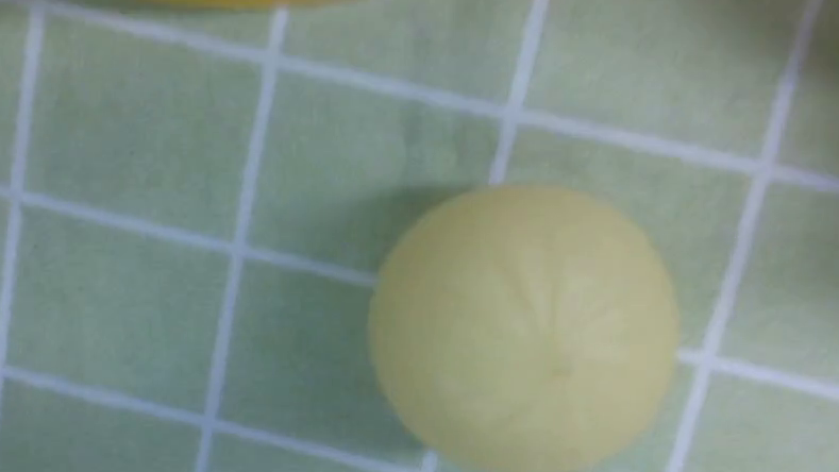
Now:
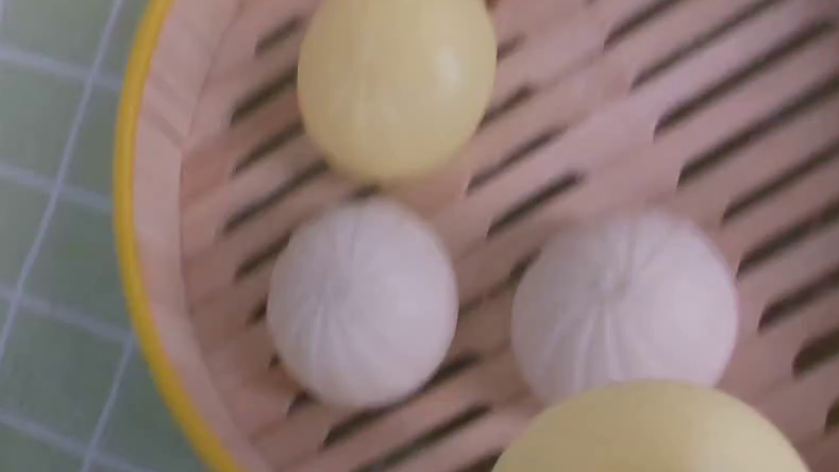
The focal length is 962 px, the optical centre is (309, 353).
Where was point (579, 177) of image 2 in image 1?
out of view
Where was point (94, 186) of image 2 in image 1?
out of view
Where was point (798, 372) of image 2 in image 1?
out of view
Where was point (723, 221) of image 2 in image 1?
out of view
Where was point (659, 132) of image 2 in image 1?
out of view
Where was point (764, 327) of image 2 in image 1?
out of view
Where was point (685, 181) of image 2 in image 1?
out of view
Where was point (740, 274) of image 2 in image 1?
out of view
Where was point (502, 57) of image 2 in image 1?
out of view
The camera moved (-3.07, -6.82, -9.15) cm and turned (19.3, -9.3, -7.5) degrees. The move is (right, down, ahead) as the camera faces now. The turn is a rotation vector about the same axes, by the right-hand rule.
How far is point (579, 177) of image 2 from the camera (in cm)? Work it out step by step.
Match in image 1: out of view, so can't triangulate
Depth by eye ≈ 27.4 cm
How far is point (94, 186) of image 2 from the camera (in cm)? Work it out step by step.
Match in image 1: out of view, so can't triangulate
Depth by eye ≈ 35.8 cm
